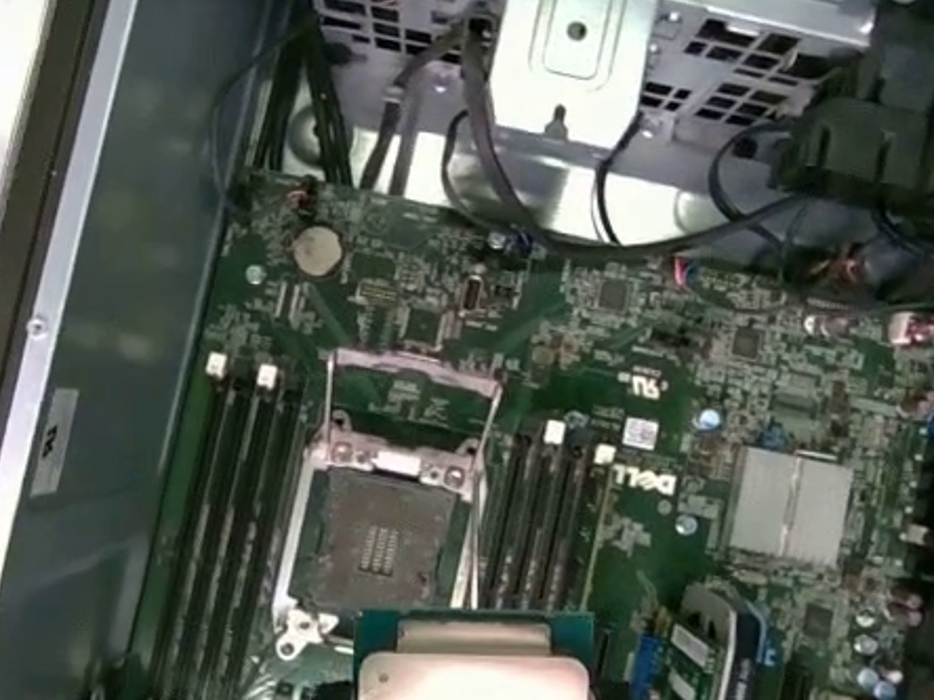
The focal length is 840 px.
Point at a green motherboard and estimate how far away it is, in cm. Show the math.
Position in the image: (442, 415)
Edges: (171, 466), (906, 514)
Span in pixels = sqrt((906 - 171)**2 + (514 - 466)**2) = 737 px
Actual span ~ 30.3 cm
Depth = focal length * actual span / span in pixels = 840 * 30.3 / 737 = 34.5 cm
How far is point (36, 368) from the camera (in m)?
0.193
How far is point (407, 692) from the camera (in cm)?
15.2
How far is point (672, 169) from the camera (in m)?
0.363
